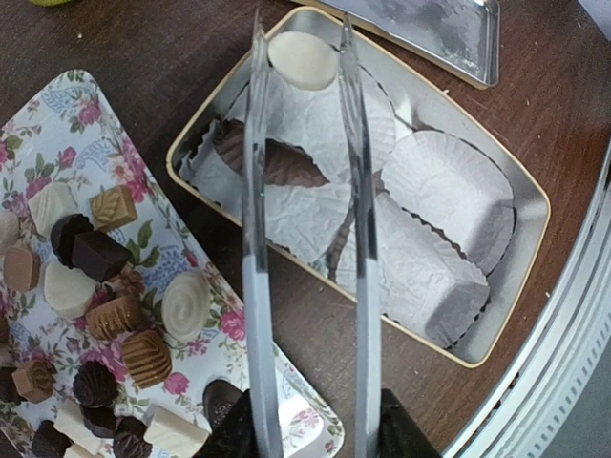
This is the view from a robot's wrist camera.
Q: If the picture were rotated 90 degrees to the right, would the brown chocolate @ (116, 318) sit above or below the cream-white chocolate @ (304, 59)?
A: above
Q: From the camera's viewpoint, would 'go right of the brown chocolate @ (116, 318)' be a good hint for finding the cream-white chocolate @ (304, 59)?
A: yes
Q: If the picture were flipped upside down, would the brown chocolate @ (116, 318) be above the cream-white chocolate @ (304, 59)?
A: yes
